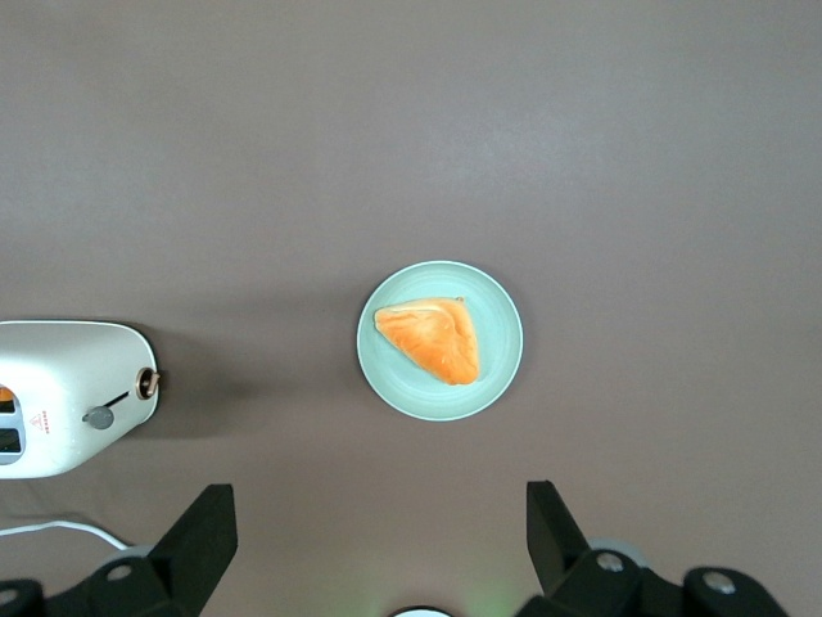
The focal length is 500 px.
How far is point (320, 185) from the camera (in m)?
0.590
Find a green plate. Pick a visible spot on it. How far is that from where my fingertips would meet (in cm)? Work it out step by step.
Where the fingertips would meet: at (385, 479), depth ≈ 15.5 cm
Green plate: at (412, 391), depth ≈ 62.5 cm
Ahead = object depth - fingertip depth = 62.5 - 15.5 = 47.0 cm
Right of the fingertips ≈ 0.5 cm
Down from the fingertips ≈ 5.0 cm
Straight-line distance = √(ahead² + right² + down²) = √(47.0² + 0.5² + 5.0²) = 47.3 cm
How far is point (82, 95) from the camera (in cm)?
57.5
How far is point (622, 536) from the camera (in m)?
0.671
